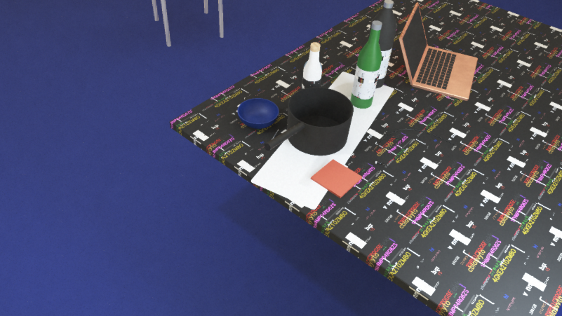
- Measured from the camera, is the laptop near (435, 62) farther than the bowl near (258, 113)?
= Yes.
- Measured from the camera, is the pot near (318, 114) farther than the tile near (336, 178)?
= Yes.
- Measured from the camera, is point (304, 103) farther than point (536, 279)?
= Yes.
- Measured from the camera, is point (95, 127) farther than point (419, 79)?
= Yes.
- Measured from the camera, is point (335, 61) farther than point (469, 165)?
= Yes.
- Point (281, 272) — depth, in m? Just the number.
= 2.00
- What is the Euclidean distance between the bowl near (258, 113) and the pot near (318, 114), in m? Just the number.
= 0.20
